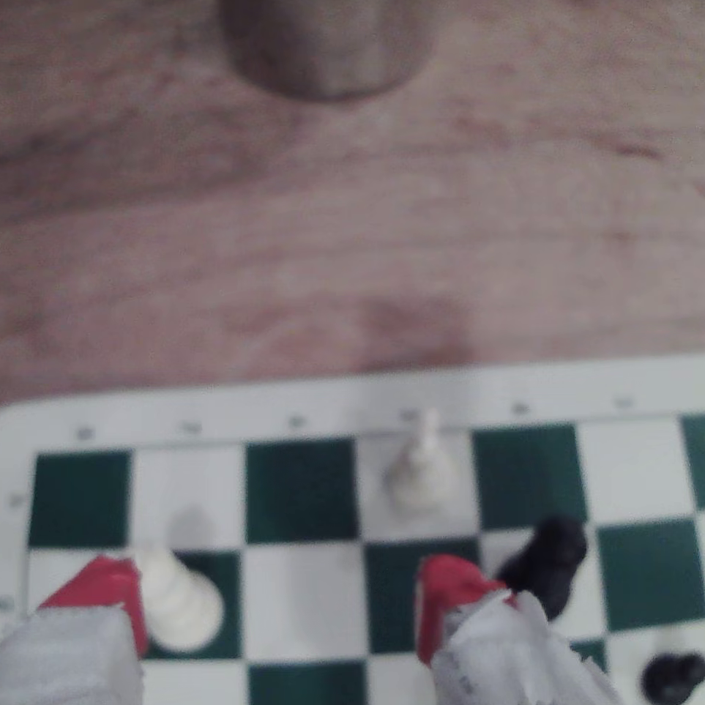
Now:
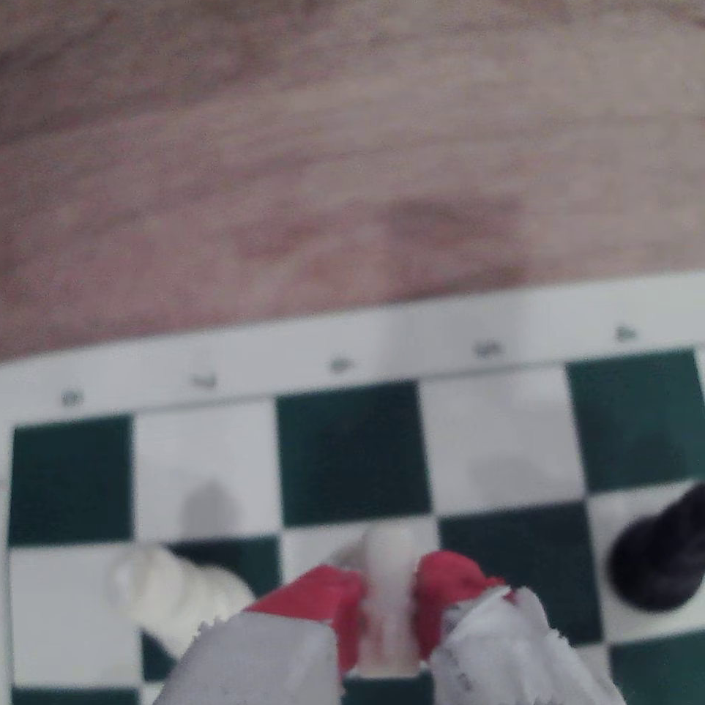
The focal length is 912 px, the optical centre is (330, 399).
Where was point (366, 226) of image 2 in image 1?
[324, 314]
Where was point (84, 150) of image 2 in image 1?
[101, 231]
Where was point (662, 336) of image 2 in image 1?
[549, 412]
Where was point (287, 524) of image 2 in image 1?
[248, 542]
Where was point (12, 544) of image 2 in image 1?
[31, 546]
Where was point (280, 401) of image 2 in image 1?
[249, 446]
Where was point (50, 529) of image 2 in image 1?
[62, 536]
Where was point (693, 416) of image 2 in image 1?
[571, 476]
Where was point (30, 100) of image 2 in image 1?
[56, 182]
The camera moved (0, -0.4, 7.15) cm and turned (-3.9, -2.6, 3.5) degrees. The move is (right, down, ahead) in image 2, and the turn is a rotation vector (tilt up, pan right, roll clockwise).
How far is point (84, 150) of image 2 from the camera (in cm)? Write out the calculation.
Match in image 1: (101, 231)
Lens distortion: too large to triangulate
Depth by eye ≈ 28.5 cm
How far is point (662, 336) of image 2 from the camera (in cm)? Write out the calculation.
Match in image 1: (549, 412)
Lens distortion: too large to triangulate
Depth by eye ≈ 23.2 cm
